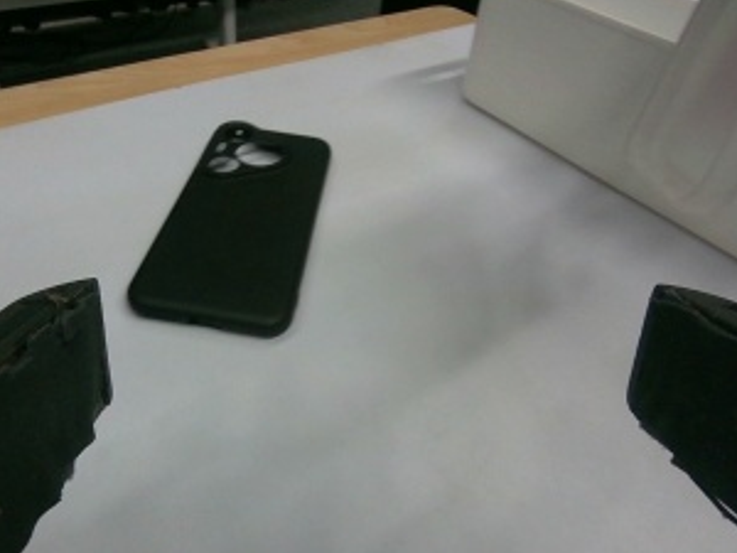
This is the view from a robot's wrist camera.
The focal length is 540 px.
more distant: the spot at x=222, y=453 or the black case at x=234, y=229 = The black case at x=234, y=229.
camera-to-white wall at x=585, y=124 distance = 361 millimeters.
camera range to the spot at x=308, y=337 = 243 millimeters.
farther from lens, the spot at x=244, y=141 or the spot at x=30, y=266 = The spot at x=244, y=141.
